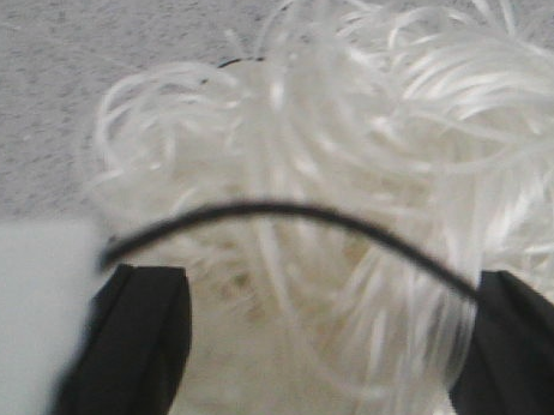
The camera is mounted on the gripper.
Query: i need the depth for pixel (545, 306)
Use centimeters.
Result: It's about 9.2 cm away.
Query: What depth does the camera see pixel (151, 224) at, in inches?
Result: Around 6.4 in.
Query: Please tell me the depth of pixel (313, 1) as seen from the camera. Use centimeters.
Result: Around 29.1 cm.
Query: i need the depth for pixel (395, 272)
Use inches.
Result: About 4.9 in from the camera.
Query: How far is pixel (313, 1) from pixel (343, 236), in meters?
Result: They're about 0.194 m apart.
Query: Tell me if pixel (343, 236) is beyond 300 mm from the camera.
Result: No.
